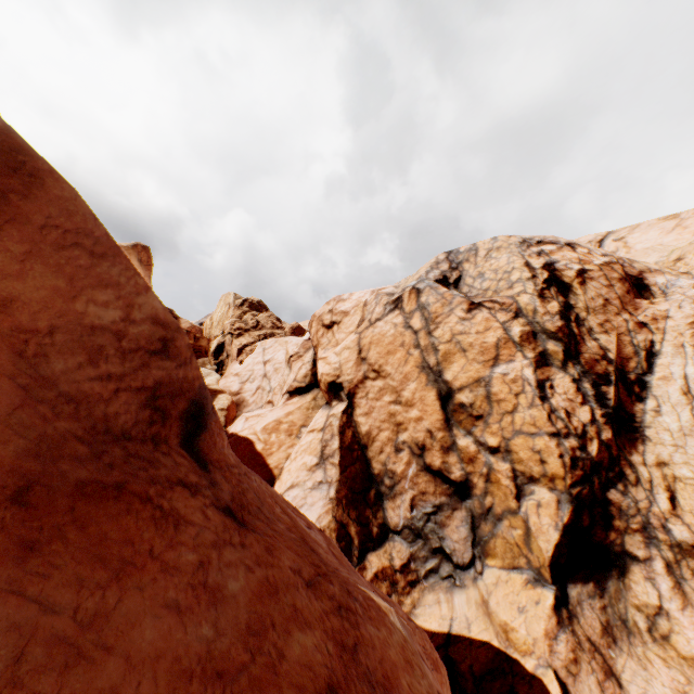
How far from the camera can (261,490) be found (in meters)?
3.40

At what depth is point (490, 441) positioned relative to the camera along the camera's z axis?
52.1ft

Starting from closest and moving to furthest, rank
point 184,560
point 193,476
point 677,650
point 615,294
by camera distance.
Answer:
point 184,560
point 193,476
point 677,650
point 615,294

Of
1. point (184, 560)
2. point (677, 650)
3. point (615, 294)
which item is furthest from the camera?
point (615, 294)

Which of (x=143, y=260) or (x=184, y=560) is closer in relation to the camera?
(x=184, y=560)

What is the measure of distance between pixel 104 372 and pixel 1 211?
2.95ft

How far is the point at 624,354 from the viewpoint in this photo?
17.0 m

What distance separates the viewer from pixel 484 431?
16.1 m

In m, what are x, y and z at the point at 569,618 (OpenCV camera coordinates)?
(8.01, 9.76, 12.47)

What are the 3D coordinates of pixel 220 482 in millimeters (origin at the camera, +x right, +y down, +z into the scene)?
(-997, 1065, 2738)

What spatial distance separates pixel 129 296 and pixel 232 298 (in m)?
66.0

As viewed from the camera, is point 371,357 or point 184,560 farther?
point 371,357

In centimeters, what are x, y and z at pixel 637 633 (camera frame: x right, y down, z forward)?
(1048, 1036, 1253)

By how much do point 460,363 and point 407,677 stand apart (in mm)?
15721

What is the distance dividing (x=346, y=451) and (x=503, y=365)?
910cm

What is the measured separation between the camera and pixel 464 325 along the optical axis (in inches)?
705

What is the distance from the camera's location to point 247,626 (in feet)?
6.34

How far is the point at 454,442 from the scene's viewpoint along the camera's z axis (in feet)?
55.2

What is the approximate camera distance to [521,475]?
48.8 ft

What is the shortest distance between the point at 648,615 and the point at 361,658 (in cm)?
1669

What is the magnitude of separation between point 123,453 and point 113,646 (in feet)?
3.11

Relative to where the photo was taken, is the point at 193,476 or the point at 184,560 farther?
the point at 193,476

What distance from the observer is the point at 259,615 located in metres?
2.05
